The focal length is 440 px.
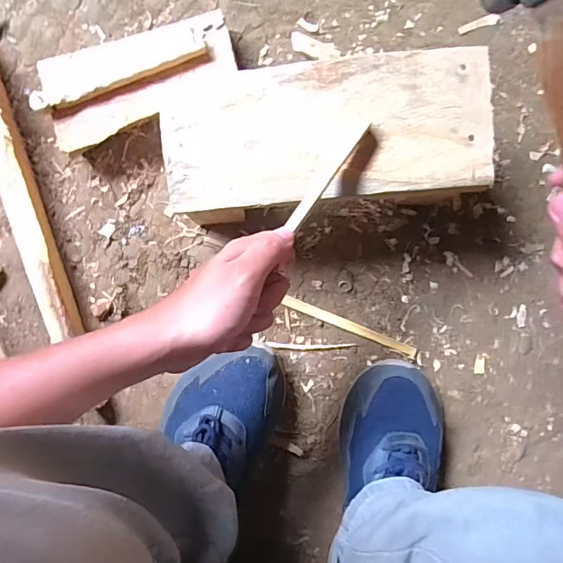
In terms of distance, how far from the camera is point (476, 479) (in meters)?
0.52

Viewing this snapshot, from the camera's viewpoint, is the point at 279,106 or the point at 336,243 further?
the point at 336,243

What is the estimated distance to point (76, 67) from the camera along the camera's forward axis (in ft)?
1.46

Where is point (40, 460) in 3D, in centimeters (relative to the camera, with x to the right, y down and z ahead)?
(-12.0, 8.9, 22.1)

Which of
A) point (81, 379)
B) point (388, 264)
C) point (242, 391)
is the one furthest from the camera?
point (388, 264)

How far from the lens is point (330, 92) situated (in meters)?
0.37

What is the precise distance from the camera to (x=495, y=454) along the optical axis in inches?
20.40

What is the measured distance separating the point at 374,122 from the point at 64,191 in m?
0.35

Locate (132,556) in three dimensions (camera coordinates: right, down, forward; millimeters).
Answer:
(-72, 133, 215)

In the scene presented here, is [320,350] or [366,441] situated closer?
[366,441]

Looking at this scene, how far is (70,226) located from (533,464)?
59.7 centimetres

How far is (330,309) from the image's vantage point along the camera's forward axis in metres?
0.51

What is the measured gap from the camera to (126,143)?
492mm

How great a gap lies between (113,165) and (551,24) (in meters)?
0.42

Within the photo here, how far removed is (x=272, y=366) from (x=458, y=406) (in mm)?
229

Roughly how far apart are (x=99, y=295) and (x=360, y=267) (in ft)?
0.98

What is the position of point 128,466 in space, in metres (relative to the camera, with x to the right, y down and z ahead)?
(-0.097, 0.117, 0.282)

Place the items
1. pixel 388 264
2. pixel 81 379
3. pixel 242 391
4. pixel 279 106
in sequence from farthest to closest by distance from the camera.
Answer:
pixel 388 264
pixel 242 391
pixel 279 106
pixel 81 379

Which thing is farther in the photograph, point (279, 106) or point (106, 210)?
point (106, 210)

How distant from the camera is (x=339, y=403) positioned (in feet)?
1.68

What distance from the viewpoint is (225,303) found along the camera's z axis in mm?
282

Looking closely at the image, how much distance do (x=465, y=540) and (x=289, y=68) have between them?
0.40 metres

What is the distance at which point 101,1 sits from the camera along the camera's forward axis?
0.48 meters
